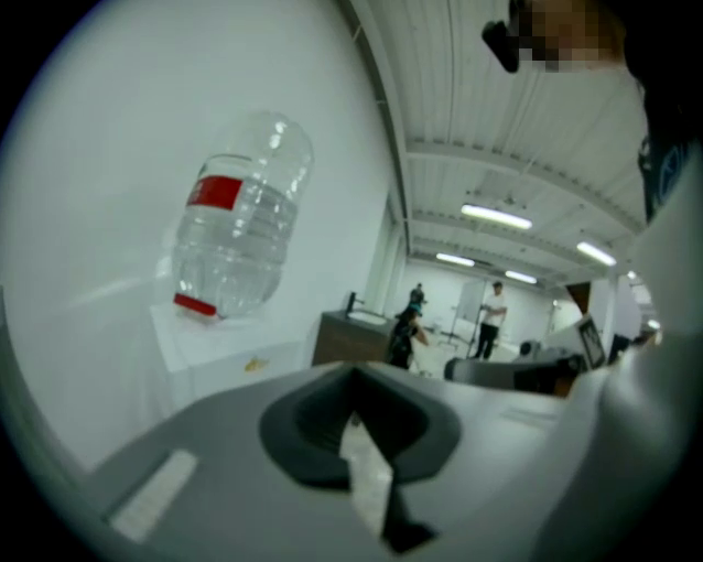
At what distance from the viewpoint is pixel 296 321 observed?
35.86 inches

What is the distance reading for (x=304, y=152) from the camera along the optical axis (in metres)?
0.338

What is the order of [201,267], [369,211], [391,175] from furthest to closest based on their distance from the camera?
1. [391,175]
2. [369,211]
3. [201,267]

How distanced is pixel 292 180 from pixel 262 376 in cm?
43.2

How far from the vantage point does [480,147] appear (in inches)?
53.44

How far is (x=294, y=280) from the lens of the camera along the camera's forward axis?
83.3 cm

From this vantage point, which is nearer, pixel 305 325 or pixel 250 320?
pixel 250 320

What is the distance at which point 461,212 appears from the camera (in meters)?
2.835

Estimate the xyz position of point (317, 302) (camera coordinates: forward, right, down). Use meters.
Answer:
(1.076, -0.221, 0.142)

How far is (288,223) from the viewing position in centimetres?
36.1

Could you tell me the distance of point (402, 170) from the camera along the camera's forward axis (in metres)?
2.053

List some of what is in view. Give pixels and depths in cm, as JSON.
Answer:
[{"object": "bottle", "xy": [236, 225], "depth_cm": 24.9}]

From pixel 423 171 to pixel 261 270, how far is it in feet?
9.261

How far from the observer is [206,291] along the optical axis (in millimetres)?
237

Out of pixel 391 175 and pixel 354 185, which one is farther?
pixel 391 175

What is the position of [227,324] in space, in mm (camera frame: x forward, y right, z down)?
(282, -247, 87)

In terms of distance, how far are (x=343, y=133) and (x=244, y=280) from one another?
1147 mm

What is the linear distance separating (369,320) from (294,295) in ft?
2.207
